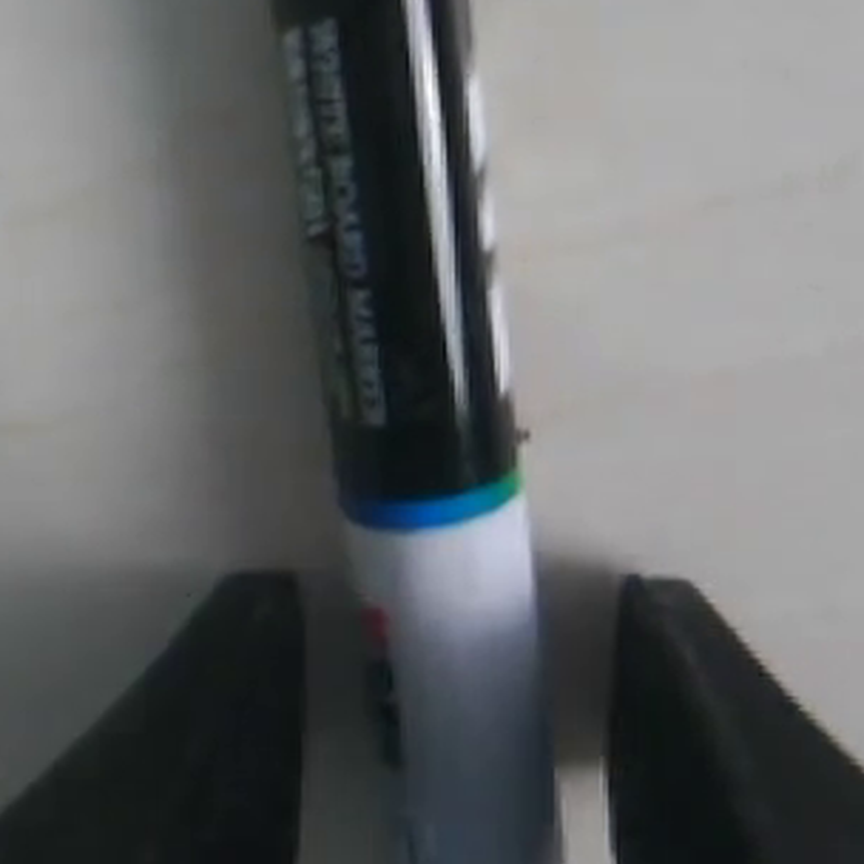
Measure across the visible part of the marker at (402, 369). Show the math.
Physical size ≈ 1.4 cm
Opposite edges: (321, 381), (506, 354)
Size in pixels = sqrt((506 - 321)^2 + (381 - 354)^2) = 187 px
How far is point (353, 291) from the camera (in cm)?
9.7
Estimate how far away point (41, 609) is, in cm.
12.1
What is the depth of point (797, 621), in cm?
12.3
